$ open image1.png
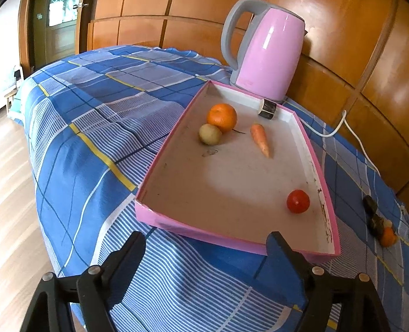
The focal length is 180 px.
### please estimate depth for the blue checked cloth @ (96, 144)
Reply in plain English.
Estimated at 7.2 inches.

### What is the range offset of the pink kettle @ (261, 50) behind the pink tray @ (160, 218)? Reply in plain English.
7.8 inches, approximately.

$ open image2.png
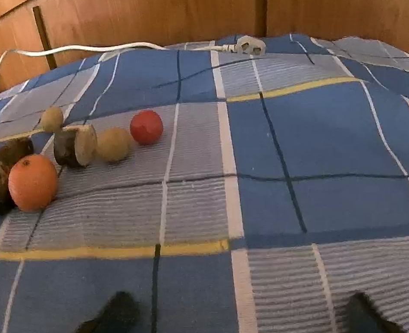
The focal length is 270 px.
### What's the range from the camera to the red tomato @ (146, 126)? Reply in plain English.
It's 7.6 inches away.

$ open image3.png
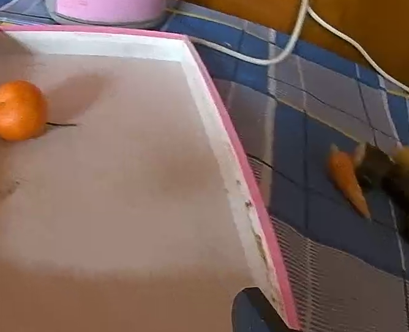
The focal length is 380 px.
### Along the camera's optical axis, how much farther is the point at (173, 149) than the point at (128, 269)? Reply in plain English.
The gap is 3.1 inches.

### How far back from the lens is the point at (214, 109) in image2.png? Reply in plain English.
9.1 inches or so.

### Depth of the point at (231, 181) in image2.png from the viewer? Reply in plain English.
About 6.4 inches from the camera.

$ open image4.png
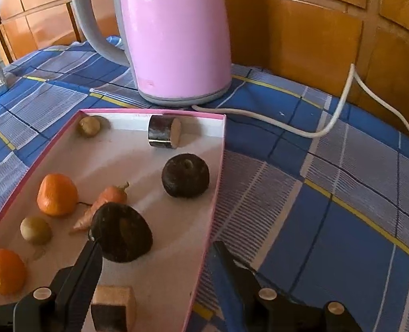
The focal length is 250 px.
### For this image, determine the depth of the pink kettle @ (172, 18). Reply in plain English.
About 9.6 inches.

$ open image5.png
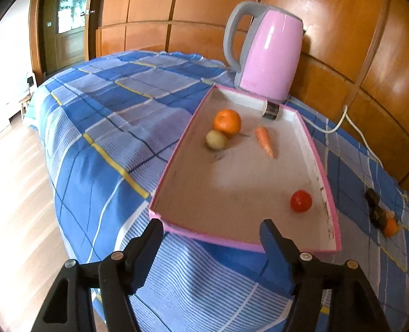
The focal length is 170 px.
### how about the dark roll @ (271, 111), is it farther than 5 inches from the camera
Yes

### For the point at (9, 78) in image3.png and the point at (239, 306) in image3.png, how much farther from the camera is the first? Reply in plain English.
6.8 inches behind.

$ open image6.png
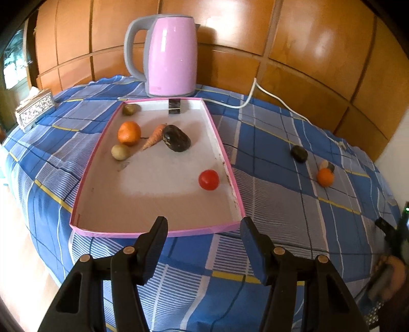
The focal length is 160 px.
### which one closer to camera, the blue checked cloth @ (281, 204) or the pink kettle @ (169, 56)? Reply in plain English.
It's the blue checked cloth.

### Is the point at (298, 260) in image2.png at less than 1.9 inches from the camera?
No

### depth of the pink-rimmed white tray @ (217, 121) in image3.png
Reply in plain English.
About 10.7 inches.

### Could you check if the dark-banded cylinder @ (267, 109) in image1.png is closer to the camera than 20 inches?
Yes

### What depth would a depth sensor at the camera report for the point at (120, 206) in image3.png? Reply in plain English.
Looks like 8.5 inches.

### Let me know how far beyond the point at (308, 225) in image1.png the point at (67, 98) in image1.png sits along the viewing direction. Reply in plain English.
That's about 3.2 inches.

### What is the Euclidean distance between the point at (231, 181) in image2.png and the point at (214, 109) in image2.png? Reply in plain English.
Somewhere around 3.6 inches.

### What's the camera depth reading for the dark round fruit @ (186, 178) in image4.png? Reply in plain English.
Around 8.2 inches.

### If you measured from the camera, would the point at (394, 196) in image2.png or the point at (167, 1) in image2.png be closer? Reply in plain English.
It looks like the point at (394, 196) in image2.png is nearer.

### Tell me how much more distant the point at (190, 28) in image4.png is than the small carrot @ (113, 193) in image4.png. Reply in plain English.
2.2 inches.

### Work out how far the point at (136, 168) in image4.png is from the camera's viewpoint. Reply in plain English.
Its depth is about 9.6 inches.

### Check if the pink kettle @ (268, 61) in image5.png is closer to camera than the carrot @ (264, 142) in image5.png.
No

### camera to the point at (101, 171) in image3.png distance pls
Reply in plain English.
It's 9.1 inches away.

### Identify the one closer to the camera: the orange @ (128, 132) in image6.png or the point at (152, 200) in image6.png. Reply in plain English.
The point at (152, 200) in image6.png, by the look of it.

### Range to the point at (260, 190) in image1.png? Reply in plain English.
That's 7.4 inches.

